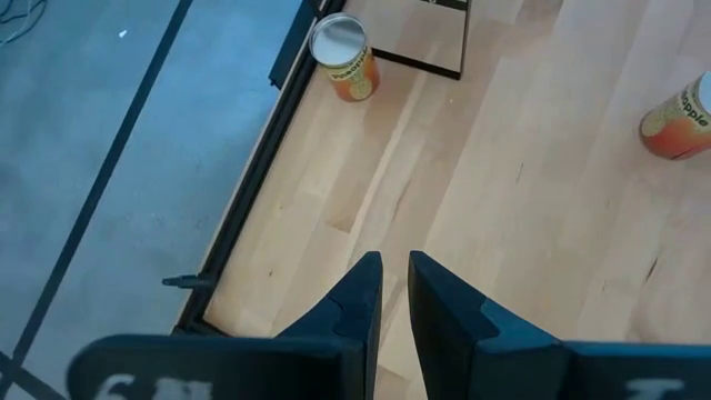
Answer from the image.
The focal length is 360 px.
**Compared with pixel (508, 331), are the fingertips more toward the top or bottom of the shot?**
top

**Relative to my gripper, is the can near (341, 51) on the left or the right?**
left

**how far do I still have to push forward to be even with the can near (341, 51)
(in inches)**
around 14 inches

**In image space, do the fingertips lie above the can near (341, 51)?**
no

